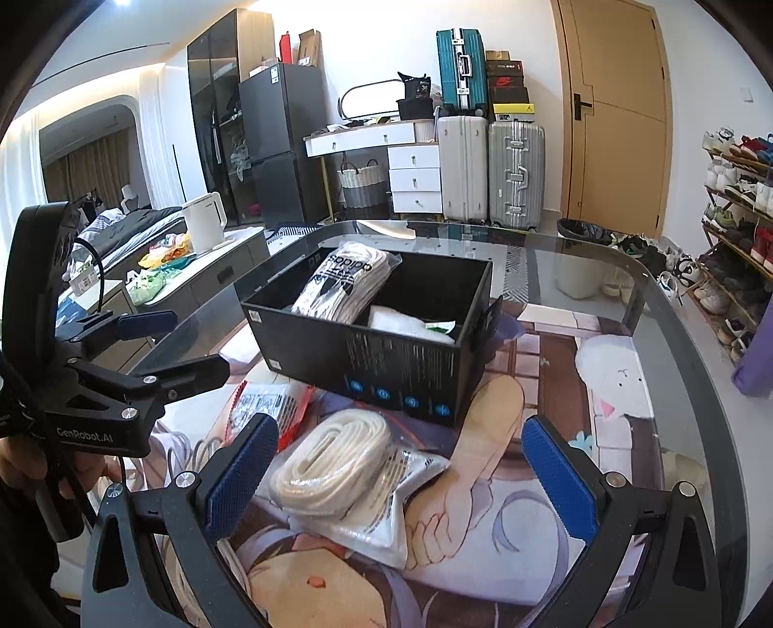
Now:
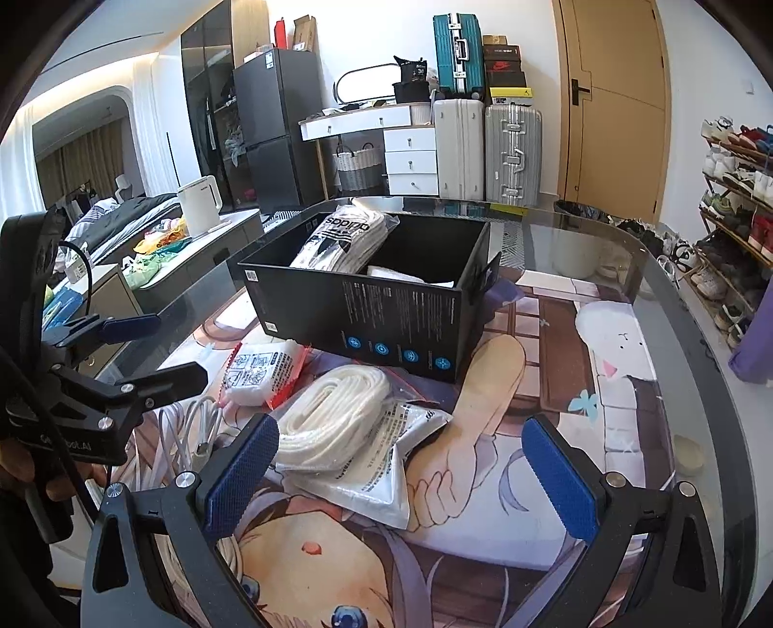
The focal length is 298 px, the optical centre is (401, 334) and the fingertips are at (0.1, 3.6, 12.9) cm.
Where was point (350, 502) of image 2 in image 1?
[351, 542]
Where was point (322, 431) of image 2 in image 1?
[325, 480]
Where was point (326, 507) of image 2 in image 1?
[329, 546]
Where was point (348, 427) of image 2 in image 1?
[350, 476]
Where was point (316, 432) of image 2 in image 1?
[319, 480]
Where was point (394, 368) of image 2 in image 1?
[396, 412]
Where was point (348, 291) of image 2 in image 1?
[350, 340]
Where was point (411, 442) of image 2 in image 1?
[411, 487]
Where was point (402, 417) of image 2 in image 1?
[402, 462]
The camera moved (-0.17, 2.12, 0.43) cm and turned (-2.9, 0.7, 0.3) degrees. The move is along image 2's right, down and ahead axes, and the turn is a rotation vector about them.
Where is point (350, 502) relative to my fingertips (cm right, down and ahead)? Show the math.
Match in image 1: (351, 542)
Lens distortion: too large to triangulate
Depth by eye ~ 12.9 cm
Right of the camera ~ -2.5 cm
Down from the camera ~ 8.3 cm
From the fingertips = (right, down, depth) - fingertips = (-2.5, 8.3, 12.9) - (0.1, 3.6, 12.9) = (-2.6, 4.7, 0.0) cm
Between the fingers? no
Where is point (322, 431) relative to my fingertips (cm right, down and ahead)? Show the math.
Match in image 1: (325, 480)
Lens distortion: too large to triangulate
Depth by eye ~ 14.0 cm
Right of the camera ~ -4.0 cm
Down from the camera ~ 4.9 cm
From the fingertips = (right, down, depth) - fingertips = (-4.0, 4.9, 14.0) - (0.1, 3.6, 12.9) = (-4.1, 1.3, 1.1) cm
Between the fingers? maybe
